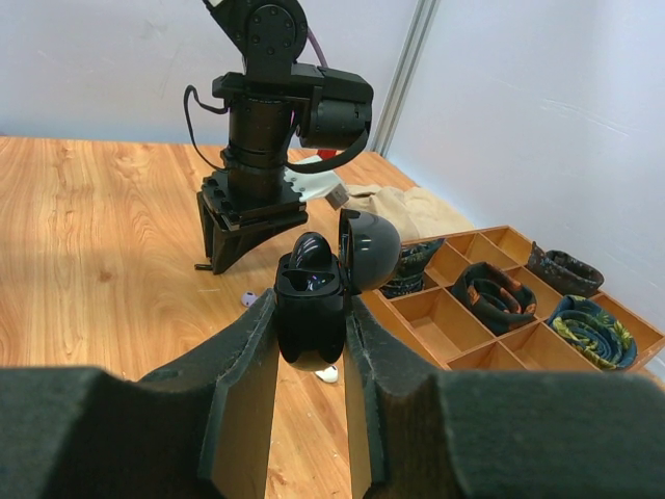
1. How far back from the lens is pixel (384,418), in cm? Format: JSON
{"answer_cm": 4.9}
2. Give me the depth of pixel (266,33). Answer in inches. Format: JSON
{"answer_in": 11.9}
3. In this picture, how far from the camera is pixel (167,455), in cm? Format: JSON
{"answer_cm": 5.1}
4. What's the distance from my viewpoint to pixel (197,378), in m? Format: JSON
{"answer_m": 0.071}
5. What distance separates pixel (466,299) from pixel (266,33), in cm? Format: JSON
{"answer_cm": 32.7}
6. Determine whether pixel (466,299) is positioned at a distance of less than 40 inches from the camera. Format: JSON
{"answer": true}
